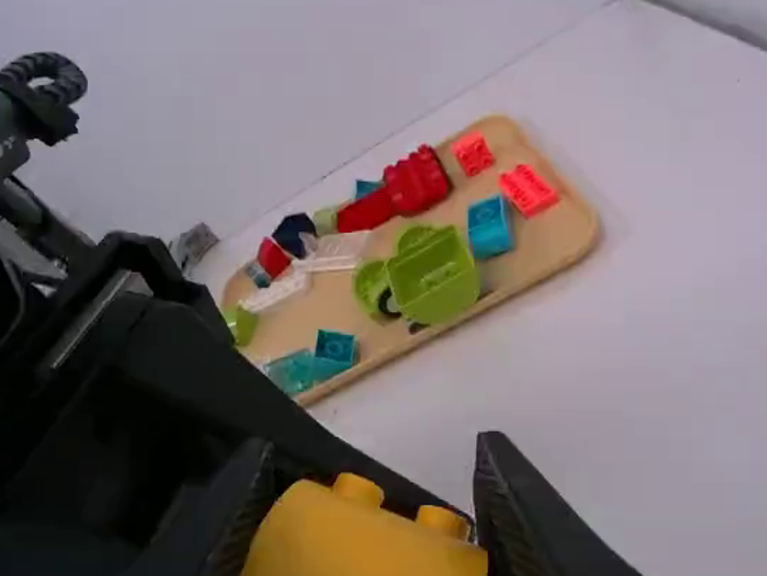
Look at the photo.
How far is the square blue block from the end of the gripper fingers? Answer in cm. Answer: 37.2 cm
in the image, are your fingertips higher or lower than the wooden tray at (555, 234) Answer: Lower
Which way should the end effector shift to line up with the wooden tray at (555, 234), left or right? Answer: Right
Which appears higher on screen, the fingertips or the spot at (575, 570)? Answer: The fingertips
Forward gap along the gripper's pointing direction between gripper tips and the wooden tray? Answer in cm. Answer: 32.9 cm
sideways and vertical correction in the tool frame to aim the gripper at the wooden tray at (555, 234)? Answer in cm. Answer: Right by 13.7 cm / down by 9.7 cm
